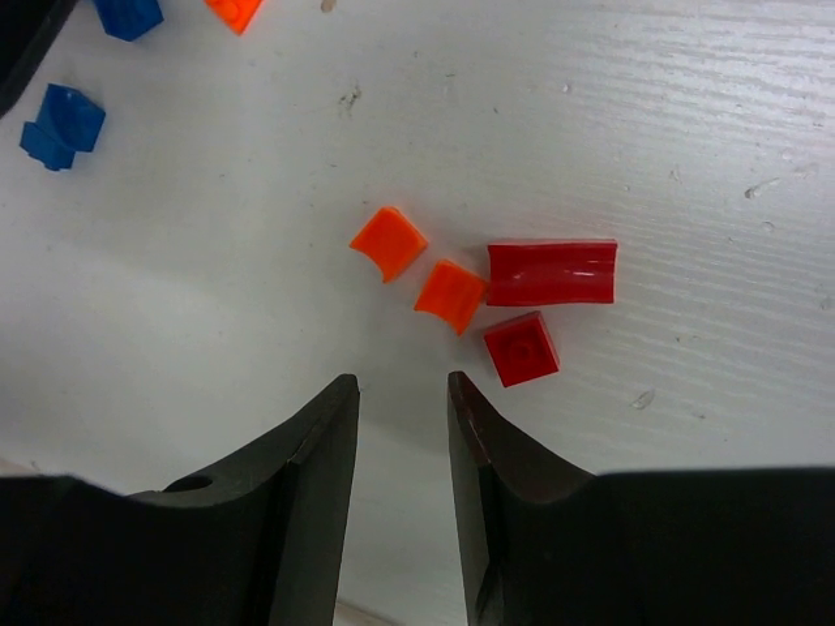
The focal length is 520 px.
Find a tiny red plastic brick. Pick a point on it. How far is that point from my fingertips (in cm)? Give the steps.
Where the fingertips would meet: pixel (402, 383), depth ≈ 14.9 cm
Tiny red plastic brick: pixel (519, 344), depth ≈ 14.0 cm
Forward = object depth - fingertip depth = 14.0 - 14.9 = -0.9 cm
Right of the fingertips ≈ 3.2 cm
Down from the fingertips ≈ -1.2 cm
Total distance = √(forward² + right² + down²) = √((-0.9)² + 3.2² + (-1.2)²) = 3.5 cm
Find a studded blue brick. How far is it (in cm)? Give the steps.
Position in the image: (71, 118)
Opposite edges: (62, 144), (79, 92)
Span in the image = √((79 - 62)² + (144 - 92)²) = 55 px
Actual span ≈ 1.8 cm
Depth = focal length × actual span / span in the image = 520 × 1.8 / 55 = 17.0 cm
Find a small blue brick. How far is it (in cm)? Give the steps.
Position in the image: (125, 18)
Opposite edges: (101, 20), (162, 20)
Span in the image = 162 - 101 = 61 px
Actual span ≈ 1.8 cm
Depth = focal length × actual span / span in the image = 520 × 1.8 / 61 = 15.3 cm
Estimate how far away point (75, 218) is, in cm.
19.0
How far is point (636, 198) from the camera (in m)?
0.134
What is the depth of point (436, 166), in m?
0.147
